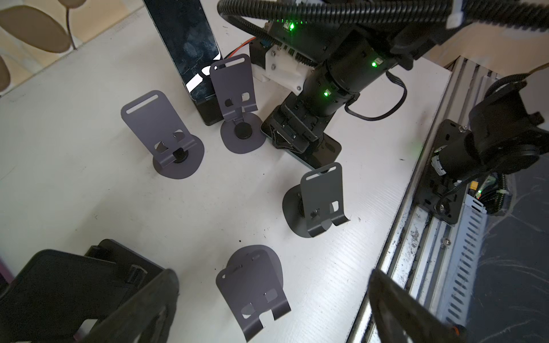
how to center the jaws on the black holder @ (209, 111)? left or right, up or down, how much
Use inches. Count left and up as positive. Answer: [4.5, 0.9]
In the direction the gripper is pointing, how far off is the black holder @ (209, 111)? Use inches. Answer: 11.2
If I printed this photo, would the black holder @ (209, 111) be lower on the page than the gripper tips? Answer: no
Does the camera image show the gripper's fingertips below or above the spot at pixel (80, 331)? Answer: above
